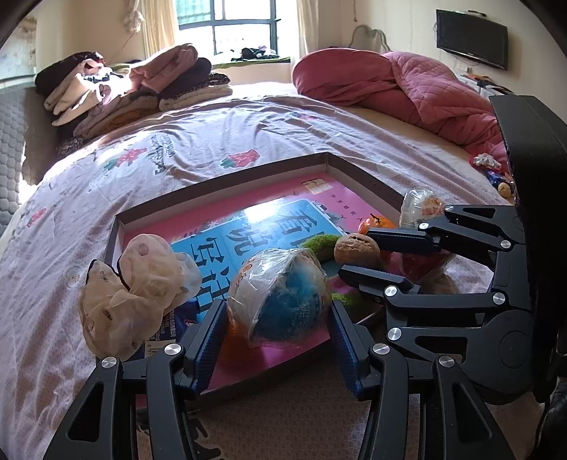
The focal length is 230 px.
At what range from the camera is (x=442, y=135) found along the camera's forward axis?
0.546 meters

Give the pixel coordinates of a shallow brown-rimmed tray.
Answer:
(224,184)

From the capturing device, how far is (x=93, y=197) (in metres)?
0.307

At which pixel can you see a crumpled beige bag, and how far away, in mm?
(135, 292), 106 mm

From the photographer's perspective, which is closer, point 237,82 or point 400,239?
point 400,239

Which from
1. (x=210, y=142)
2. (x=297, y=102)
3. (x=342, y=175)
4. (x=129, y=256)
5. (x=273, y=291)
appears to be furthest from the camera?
(x=297, y=102)

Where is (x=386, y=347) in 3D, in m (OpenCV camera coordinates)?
(0.040, 0.045, 0.074)

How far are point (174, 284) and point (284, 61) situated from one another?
124.38 inches

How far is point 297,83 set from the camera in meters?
0.776

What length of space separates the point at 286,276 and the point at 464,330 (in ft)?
0.286

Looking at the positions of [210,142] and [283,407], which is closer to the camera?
[283,407]

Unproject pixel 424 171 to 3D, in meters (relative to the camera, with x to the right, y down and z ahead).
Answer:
(0.242, -0.104, 0.332)

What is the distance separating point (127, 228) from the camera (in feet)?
0.775

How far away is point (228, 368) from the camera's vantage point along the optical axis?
0.411 feet

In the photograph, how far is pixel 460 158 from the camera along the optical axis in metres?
0.434

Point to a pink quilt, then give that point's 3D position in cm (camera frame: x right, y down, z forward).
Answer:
(395, 84), at (39.7, -52.7, 62.5)

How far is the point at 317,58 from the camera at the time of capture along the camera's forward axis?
0.674m

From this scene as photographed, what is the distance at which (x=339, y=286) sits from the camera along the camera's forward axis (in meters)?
0.175

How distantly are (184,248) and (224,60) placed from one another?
119.36 inches

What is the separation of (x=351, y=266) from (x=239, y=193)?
18.5cm
